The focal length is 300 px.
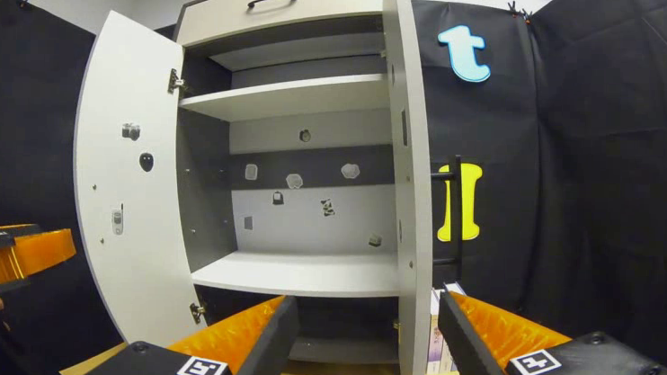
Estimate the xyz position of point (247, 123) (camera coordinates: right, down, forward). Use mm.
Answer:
(-263, -214, 824)

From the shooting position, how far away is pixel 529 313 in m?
0.73

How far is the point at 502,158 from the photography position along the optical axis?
76.5 cm

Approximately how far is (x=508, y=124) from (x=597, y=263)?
21.89 inches

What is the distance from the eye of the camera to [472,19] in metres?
0.75

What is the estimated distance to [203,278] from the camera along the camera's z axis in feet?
1.99

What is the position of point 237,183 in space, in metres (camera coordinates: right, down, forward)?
(-0.291, -0.009, 0.839)

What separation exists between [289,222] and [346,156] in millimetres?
268

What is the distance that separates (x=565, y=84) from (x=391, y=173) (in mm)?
640

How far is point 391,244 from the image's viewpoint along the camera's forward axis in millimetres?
772

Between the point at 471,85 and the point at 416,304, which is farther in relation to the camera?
the point at 471,85

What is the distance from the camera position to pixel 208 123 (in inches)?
28.59

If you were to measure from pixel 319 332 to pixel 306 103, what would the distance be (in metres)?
0.65

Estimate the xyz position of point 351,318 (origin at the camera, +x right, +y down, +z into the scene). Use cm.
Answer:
(3.8, 40.0, 69.8)

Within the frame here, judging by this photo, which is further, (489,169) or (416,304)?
(489,169)

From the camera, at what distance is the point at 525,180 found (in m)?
0.76

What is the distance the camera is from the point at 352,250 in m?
0.79

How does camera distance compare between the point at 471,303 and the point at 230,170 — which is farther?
the point at 230,170

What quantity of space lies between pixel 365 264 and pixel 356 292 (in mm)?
154

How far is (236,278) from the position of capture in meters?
0.62

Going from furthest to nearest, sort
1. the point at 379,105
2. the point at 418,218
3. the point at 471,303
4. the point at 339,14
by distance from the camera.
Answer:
the point at 379,105 > the point at 339,14 > the point at 418,218 > the point at 471,303

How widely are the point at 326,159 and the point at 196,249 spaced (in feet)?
1.45

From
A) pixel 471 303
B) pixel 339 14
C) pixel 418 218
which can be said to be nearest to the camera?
pixel 471 303
